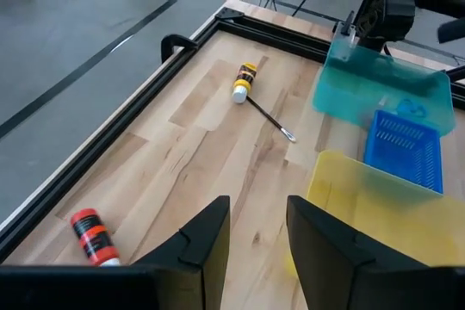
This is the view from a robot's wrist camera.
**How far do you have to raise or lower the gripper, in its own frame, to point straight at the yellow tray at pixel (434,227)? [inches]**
7.6 down

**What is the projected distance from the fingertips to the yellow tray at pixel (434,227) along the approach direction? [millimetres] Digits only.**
271

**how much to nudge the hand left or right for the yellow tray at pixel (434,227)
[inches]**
11.8 to the right

